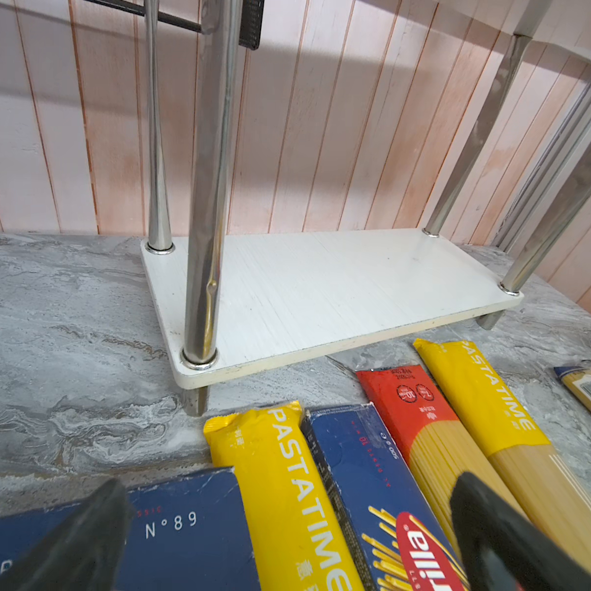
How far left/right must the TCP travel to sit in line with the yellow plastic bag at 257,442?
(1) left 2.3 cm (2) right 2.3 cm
(1) left 2.3 cm
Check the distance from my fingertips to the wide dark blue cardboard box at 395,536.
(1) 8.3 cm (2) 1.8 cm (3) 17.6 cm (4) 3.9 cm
(3) 17.6 cm
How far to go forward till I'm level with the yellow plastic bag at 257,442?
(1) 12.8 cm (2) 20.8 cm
(1) 12.8 cm
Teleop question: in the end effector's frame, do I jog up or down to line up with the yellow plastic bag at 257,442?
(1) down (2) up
(1) down
